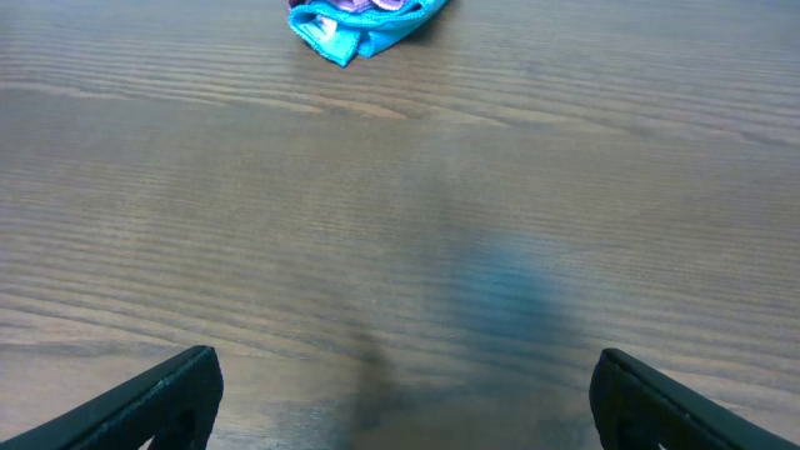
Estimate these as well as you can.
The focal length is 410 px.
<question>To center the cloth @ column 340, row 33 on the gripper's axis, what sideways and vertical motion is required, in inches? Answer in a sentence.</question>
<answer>It's 2.0 inches to the left and 2.7 inches up in the gripper's frame.</answer>
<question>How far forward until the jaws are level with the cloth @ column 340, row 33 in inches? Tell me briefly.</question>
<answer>Approximately 11.5 inches.</answer>
